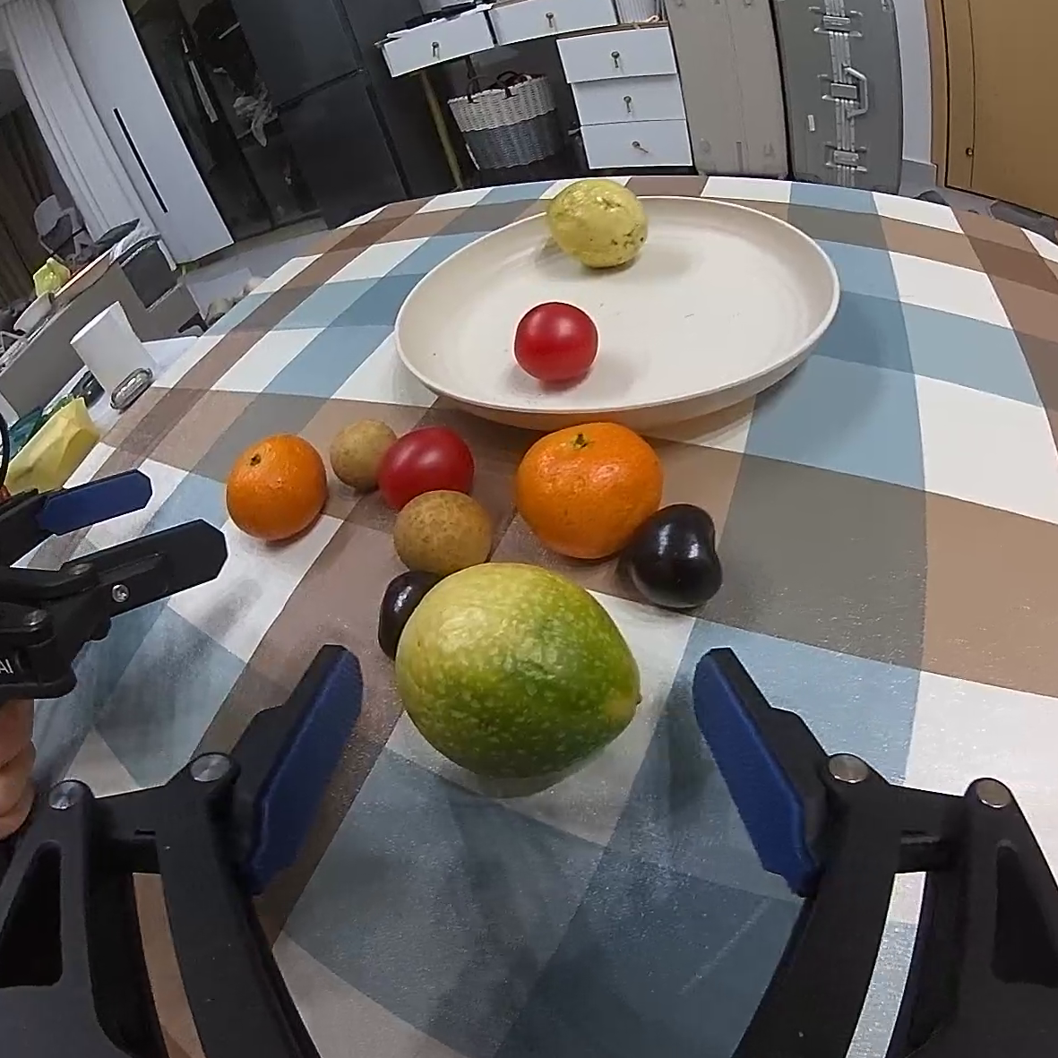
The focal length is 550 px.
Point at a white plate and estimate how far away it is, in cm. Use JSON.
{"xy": [726, 297], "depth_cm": 24.0}
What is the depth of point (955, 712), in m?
0.106
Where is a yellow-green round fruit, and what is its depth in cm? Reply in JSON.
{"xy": [517, 674], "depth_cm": 10.1}
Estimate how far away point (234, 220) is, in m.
2.474
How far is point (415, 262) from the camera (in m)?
0.375
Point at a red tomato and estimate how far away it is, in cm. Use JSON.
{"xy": [556, 342], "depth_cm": 21.1}
